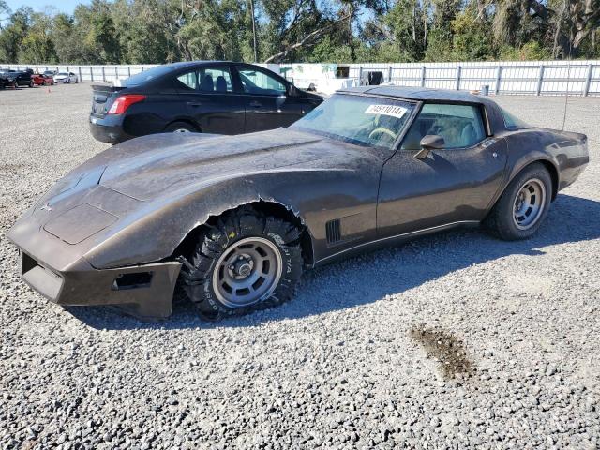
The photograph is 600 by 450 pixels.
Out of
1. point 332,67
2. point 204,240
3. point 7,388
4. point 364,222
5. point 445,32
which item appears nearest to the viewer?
point 7,388

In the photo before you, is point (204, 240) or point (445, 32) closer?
point (204, 240)

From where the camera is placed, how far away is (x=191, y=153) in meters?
3.46

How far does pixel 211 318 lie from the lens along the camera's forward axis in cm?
288

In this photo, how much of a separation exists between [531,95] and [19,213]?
24.9 m

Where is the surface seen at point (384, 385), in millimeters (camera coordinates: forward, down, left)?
(2404, 818, -432)

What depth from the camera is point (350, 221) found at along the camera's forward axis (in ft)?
10.8

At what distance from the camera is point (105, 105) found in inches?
263

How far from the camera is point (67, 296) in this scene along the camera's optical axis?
252 cm

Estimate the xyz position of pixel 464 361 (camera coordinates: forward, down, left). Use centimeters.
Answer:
(264, 76, -92)

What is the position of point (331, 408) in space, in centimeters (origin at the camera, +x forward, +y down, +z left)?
(223, 86, -15)

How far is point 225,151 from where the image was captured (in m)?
3.48

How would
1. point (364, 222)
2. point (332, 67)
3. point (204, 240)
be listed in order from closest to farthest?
1. point (204, 240)
2. point (364, 222)
3. point (332, 67)

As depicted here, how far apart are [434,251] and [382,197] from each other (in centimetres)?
105

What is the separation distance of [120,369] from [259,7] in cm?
4959

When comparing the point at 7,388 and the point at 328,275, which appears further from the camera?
the point at 328,275

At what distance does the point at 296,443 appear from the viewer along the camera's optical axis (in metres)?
2.01

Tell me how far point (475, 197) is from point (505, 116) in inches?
39.1

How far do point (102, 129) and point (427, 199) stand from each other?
491cm

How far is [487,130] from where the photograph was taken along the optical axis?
4219 mm

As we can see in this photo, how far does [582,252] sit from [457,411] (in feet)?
8.91

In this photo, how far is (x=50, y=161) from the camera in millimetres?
7500

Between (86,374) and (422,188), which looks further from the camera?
(422,188)
